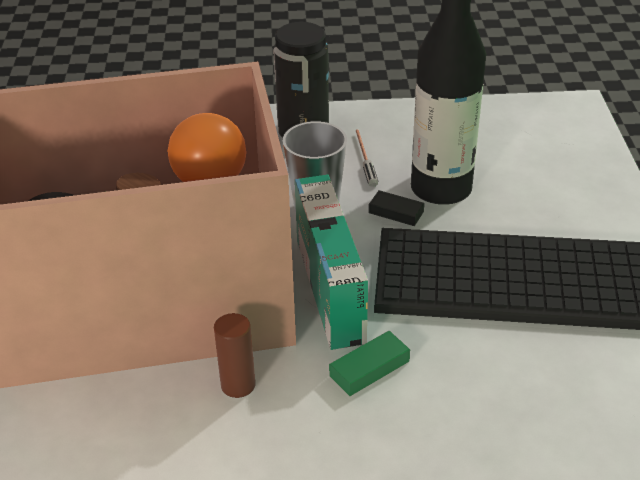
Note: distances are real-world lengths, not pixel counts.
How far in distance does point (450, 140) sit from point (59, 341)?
0.49 m

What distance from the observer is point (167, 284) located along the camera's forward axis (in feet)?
3.08

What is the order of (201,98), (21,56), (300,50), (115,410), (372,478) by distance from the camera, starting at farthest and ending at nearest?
(21,56) → (300,50) → (201,98) → (115,410) → (372,478)

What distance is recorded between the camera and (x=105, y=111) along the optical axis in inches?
40.45

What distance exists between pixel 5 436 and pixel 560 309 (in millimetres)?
570

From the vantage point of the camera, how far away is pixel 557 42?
2985 mm

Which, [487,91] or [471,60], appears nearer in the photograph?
[471,60]

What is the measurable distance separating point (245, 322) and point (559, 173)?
0.51 m

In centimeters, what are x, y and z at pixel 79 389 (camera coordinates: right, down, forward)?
(-23.9, 14.8, 98.4)

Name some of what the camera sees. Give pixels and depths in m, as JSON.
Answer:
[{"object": "cylinder", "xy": [235, 355], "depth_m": 0.932}, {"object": "block", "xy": [396, 208], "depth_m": 1.168}]

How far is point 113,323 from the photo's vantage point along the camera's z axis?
3.145ft

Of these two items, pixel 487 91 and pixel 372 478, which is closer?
pixel 372 478

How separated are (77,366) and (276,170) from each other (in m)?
0.29

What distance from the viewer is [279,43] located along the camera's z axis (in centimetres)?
121.1

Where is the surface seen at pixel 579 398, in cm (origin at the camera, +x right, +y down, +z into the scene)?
(25.3, 15.4, 96.5)

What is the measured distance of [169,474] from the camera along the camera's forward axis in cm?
90.5

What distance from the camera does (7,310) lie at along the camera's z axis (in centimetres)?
92.4

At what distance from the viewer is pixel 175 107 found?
3.410ft
